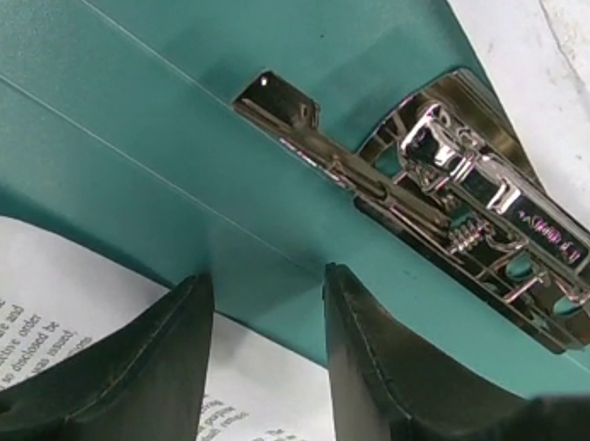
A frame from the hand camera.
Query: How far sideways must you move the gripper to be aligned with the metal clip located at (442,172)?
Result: right 1.4 inches
